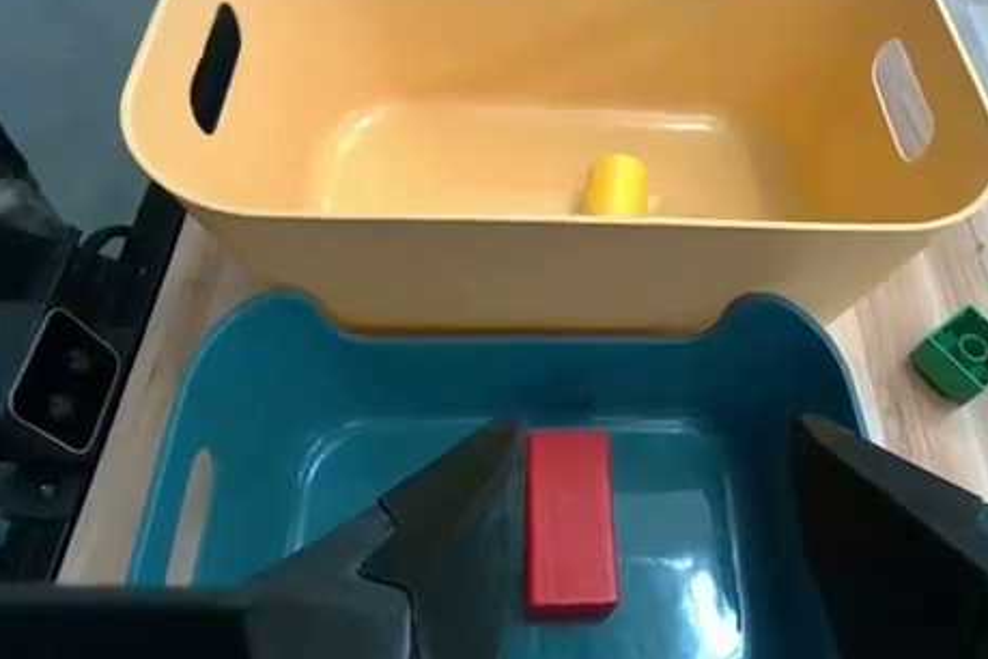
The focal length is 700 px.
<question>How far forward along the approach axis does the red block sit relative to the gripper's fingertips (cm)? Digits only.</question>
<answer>10</answer>
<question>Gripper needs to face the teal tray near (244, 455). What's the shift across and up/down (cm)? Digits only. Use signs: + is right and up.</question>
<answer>-12, -6</answer>
